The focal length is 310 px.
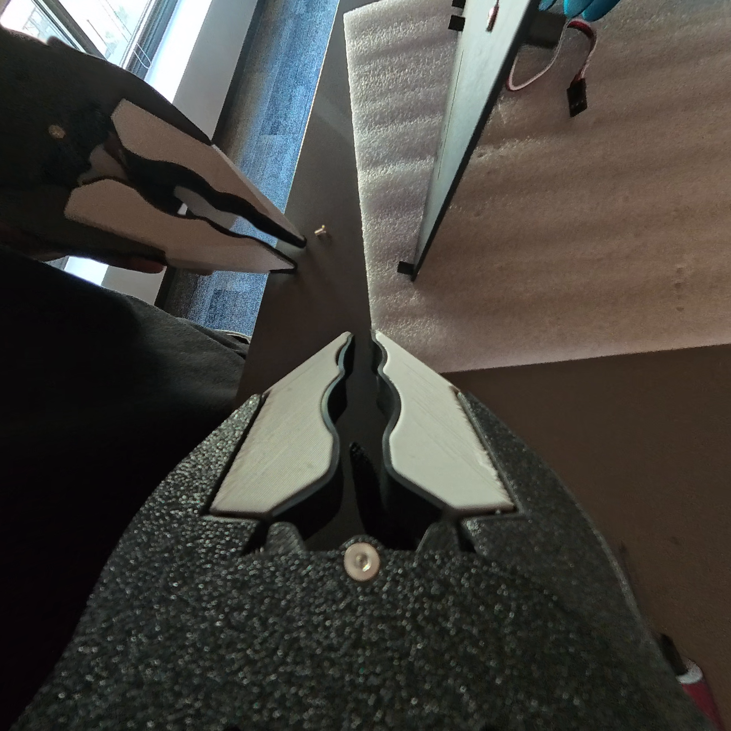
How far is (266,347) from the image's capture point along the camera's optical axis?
176 millimetres

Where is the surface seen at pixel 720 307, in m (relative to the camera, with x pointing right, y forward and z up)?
(0.160, 0.139, 0.026)

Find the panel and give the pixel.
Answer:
(455, 166)

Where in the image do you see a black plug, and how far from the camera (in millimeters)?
(575, 99), 169 millimeters

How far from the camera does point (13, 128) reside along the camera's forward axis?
0.13m

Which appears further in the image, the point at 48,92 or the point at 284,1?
the point at 284,1

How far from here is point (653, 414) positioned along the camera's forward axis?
13.3cm

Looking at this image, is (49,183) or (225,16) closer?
(49,183)

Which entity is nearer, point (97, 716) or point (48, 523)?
point (97, 716)

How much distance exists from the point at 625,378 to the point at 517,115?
16.1 centimetres

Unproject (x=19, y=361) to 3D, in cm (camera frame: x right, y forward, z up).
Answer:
(-15.6, 13.9, 0.2)

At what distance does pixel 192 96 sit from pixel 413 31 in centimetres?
206.7

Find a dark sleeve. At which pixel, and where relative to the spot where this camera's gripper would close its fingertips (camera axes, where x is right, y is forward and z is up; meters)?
[99, 375], offset (-0.136, 0.005, -0.021)

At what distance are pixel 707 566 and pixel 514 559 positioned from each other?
5.08 inches

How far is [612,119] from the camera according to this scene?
0.17 m

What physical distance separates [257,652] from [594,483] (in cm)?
14.4

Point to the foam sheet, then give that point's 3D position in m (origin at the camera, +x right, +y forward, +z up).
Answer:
(554, 237), at (0.098, 0.159, 0.066)

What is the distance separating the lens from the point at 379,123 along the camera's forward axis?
196mm

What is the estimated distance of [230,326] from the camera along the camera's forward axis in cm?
148.2

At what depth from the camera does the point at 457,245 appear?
16.7 cm

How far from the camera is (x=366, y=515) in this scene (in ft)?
0.47
